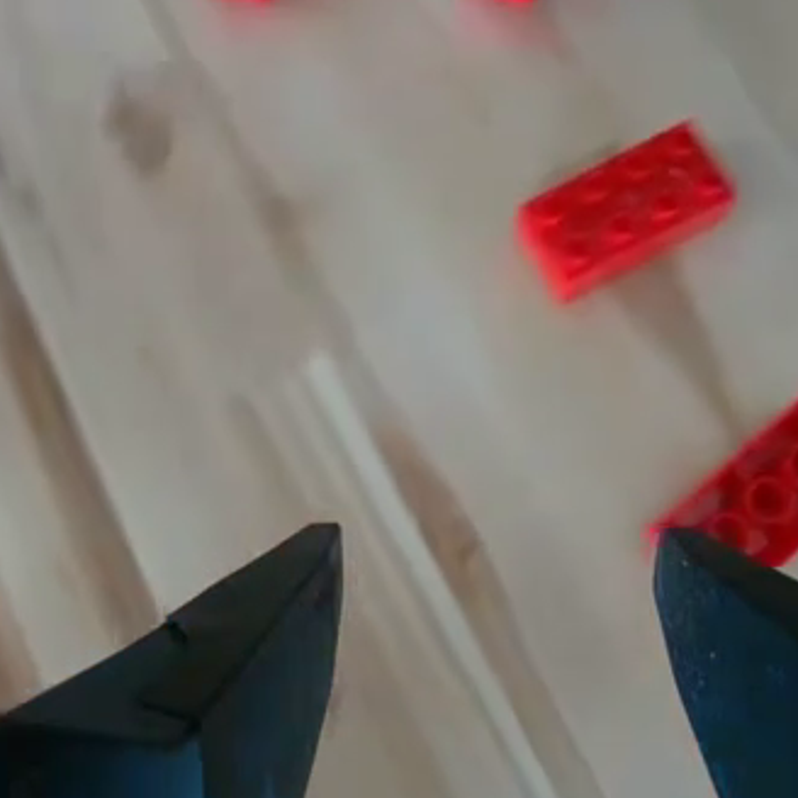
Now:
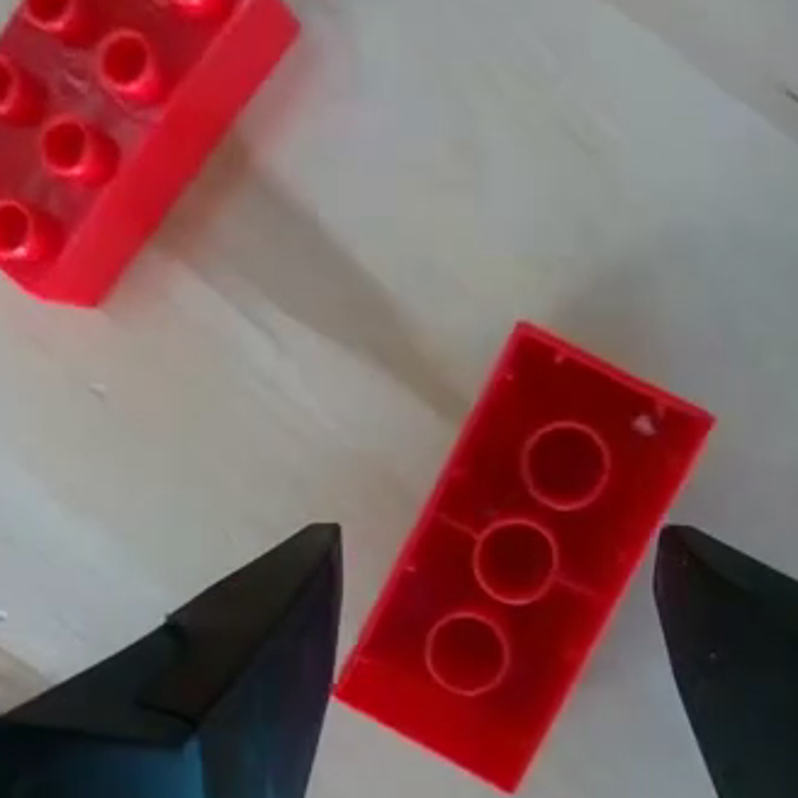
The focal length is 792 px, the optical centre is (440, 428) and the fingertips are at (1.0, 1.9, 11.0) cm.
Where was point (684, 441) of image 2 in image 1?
out of view
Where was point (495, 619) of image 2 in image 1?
[752, 523]
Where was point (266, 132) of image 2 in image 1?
[689, 254]
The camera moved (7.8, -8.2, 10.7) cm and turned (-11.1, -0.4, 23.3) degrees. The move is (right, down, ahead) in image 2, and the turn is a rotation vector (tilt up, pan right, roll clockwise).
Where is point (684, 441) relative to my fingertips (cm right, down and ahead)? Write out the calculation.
Same point in image 1: out of view, so can't triangulate
Depth by eye: about 11.3 cm
Right of the camera = (x - centre x) * depth / focal length = (684 - 440) * 11.3 / 792 = 3.5 cm
Down from the camera = (y - centre y) * depth / focal length = (441 - 428) * 11.3 / 792 = 0.2 cm
Offset = (right, down, depth) - fingertips = (3.5, 0.2, 11.3) - (1.0, 1.9, 11.0) = (2.5, -1.7, 0.3) cm
Between the fingers? maybe
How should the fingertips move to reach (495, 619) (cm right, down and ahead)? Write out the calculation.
Same point in image 1: (752, 523)
Lens distortion: small
Corrected for the turn = (752, 523) rotated by (11.1, 0.4, -23.3) degrees = (743, 239)
Parallax in y = 239 - 619 = -380 px
Pixels from centre = 239 - 428 = -189 px
Depth = (focal length * move down - pixels from centre * move ahead) / parallax = (792 * (-8.2) - (-189) * 10.7) / (-380) = (-6494.4 - (-2022.3)) / (-380) = -4472.1 / (-380) = 11.8 cm
Right of the camera = (x - centre x) * depth / focal length = (495 - 440) * 11.8 / 792 = 0.8 cm
Down from the camera = (y - centre y) * depth / focal length = (619 - 428) * 11.8 / 792 = 2.8 cm
Offset = (right, down, depth) - fingertips = (0.8, 2.8, 11.8) - (1.0, 1.9, 11.0) = (-0.2, 0.9, 0.8) cm
Between the fingers? maybe
